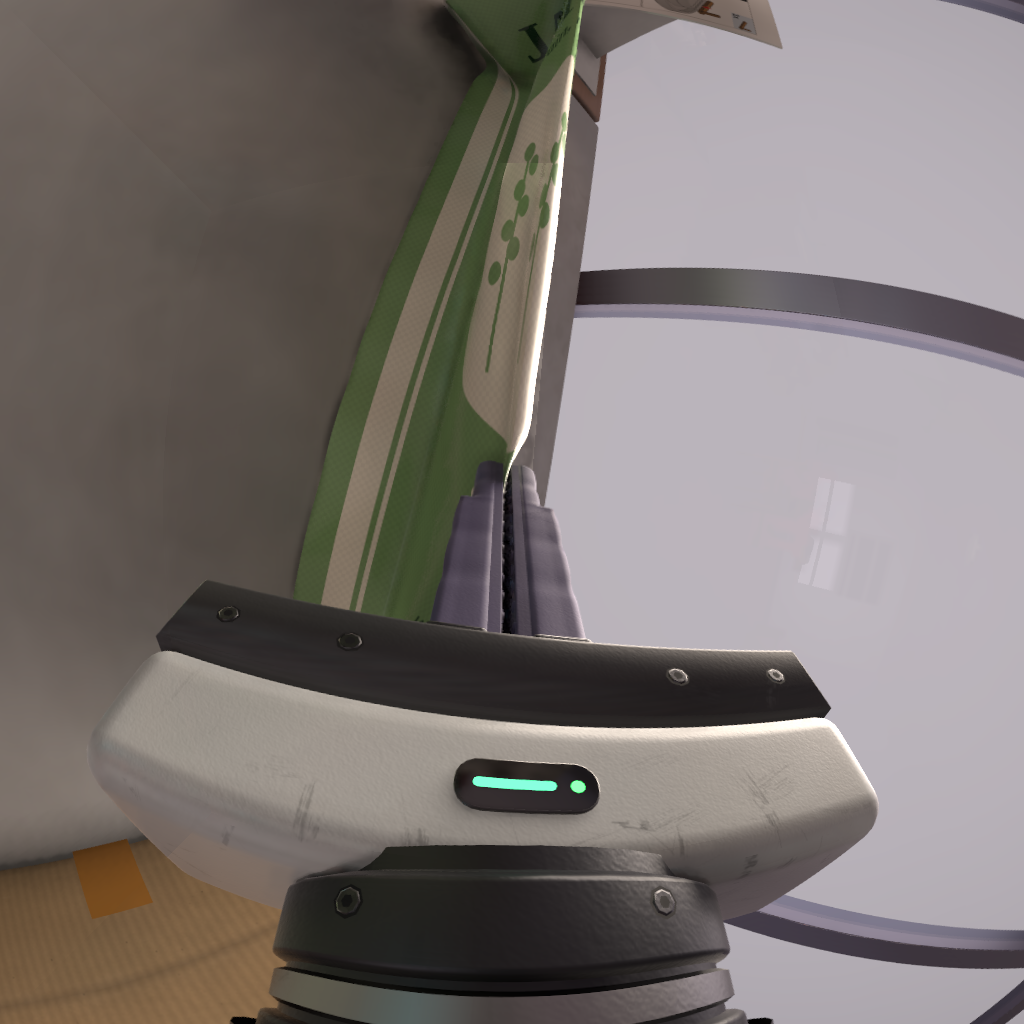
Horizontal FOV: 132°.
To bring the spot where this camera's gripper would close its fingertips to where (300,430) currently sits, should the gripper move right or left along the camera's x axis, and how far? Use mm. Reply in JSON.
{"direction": "left", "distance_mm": 128}

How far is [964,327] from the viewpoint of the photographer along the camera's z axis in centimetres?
25.4

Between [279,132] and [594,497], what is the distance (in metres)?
0.836

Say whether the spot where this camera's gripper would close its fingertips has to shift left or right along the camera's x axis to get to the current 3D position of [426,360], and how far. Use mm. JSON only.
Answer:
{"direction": "left", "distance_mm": 54}

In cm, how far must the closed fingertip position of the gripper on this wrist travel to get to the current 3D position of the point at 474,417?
4.3

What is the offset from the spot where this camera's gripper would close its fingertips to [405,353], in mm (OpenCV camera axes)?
(-68, -96, 74)

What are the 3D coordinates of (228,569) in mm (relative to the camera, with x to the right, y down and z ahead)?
(-171, 35, 230)

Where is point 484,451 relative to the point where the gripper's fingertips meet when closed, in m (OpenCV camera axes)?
(-0.009, -0.018, 0.010)

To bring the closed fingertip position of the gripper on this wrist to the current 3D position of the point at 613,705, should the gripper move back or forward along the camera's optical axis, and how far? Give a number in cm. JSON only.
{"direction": "back", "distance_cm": 14.2}

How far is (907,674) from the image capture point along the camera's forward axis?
54.0 cm

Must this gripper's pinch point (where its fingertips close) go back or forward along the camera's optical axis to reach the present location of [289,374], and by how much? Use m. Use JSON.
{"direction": "forward", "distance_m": 0.030}

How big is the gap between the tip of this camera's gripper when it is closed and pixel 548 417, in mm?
286

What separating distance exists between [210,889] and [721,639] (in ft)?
2.776

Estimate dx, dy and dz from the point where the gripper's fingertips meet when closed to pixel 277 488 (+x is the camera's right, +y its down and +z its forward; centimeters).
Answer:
(-14.1, -0.3, 4.1)

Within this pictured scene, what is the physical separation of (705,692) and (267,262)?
28.5 cm

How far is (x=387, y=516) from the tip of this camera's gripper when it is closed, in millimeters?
113

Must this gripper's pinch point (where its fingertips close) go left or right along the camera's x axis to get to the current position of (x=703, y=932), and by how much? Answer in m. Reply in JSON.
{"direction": "right", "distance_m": 0.025}

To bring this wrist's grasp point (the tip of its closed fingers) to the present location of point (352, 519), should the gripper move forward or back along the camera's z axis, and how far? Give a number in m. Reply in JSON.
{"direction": "forward", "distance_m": 0.072}

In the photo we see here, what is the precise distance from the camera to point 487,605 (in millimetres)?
103

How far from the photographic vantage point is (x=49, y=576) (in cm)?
13.7
